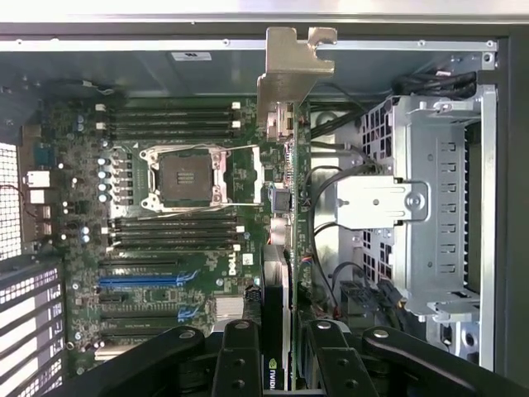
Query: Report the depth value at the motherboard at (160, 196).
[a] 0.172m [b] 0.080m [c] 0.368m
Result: [c]
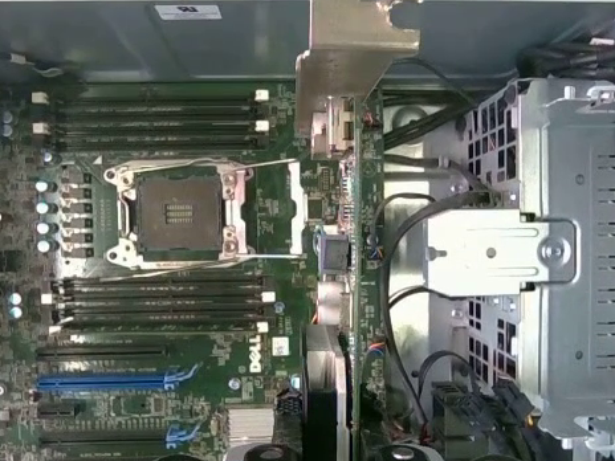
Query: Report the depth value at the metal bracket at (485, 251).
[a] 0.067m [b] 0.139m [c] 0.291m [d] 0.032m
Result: [c]
